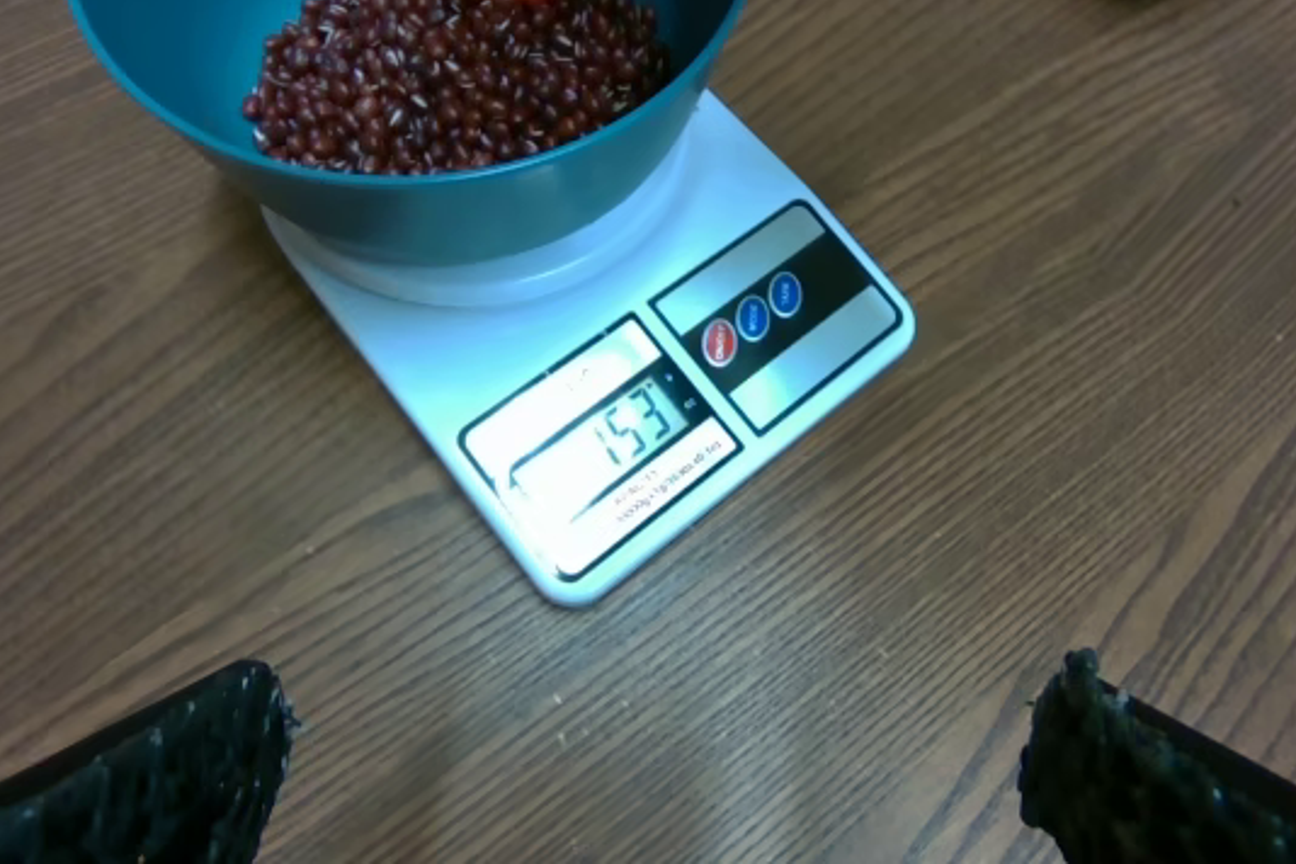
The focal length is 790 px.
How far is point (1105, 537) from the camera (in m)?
0.255
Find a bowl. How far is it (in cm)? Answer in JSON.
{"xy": [175, 40], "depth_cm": 20.8}
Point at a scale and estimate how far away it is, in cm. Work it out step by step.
Location: (607, 367)
Opposite edges: (413, 420), (769, 150)
Size in pixels = sqrt((769 - 413)**2 + (420 - 150)**2) = 447 px
Actual size ~ 15.0 cm
Distance from the camera = focal length * actual size / size in pixels = 790 * 15.0 / 447 = 26.5 cm
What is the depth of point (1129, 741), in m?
0.078
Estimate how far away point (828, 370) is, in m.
0.253
